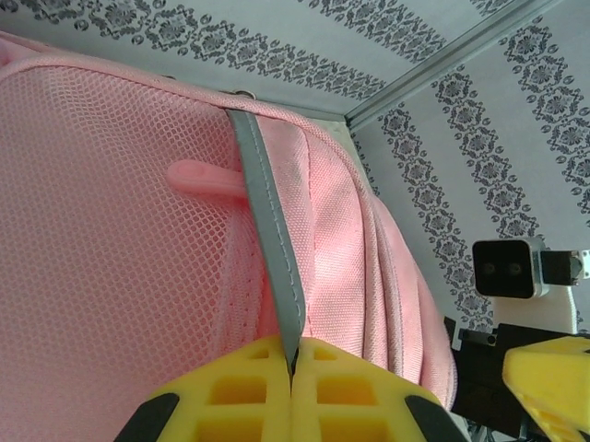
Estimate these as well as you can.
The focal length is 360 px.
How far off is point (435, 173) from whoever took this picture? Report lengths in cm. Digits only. 76.5
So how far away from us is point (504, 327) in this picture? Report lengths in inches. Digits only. 9.8
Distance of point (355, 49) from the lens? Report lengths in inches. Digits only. 23.6
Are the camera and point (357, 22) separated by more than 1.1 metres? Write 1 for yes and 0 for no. 0
